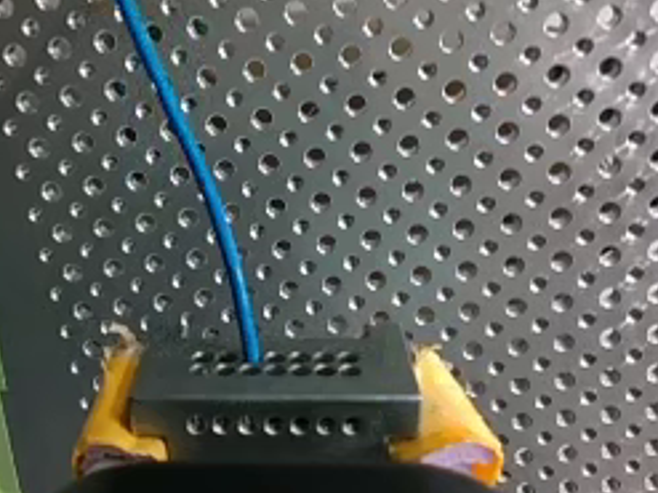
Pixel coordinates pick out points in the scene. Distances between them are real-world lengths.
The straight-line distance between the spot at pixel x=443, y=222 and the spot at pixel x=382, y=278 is 3.8 centimetres.
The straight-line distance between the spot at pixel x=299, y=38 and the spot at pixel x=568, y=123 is 11.5 centimetres.
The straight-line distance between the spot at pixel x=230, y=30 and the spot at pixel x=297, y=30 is 2.7 centimetres.
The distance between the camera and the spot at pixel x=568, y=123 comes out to 34.0 centimetres.
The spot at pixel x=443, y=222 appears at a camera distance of 35.3 centimetres.
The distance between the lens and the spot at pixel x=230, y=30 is 32.6 centimetres.
